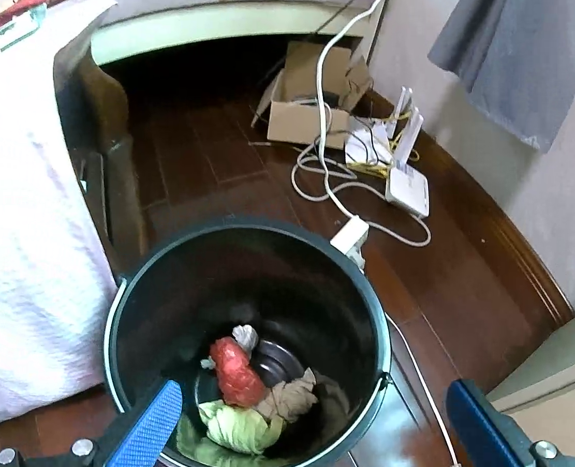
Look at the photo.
<question>How far is the green wad seen at [239, 427] away from the cardboard box seen at [309, 112] (cm)?</question>
<answer>69.2 centimetres.</answer>
<question>Give the range difference of the small pale scrap seen at [245, 335] relative to the black bin seen at [309, 283]. Measure in cm.</question>
<answer>9.7 centimetres.</answer>
<question>Depth-wise, the spot at pixel [249, 28] or the red crumpled wad seen at [236, 371]: which comes first?</question>
<answer>The red crumpled wad seen at [236, 371].</answer>
<question>What's the distance to the green wad seen at [239, 427] from the camera position (cm)?</question>
<answer>35.3 centimetres.</answer>
<question>quick q: the cardboard box seen at [309, 112] under 30 centimetres from the cam? Answer yes or no.</question>
<answer>No.</answer>
<question>camera to the white router seen at [406, 179] distance pls
Measure in cm.</question>
<answer>70.8 centimetres.</answer>
<question>Of the spot at pixel [528, 61] and the spot at pixel [59, 236], which lies nearer to the camera?</question>
<answer>The spot at pixel [59, 236].</answer>
<question>Out of the spot at pixel [157, 446] and the spot at pixel [90, 351], which one is the farther away?</question>
<answer>The spot at pixel [90, 351].</answer>
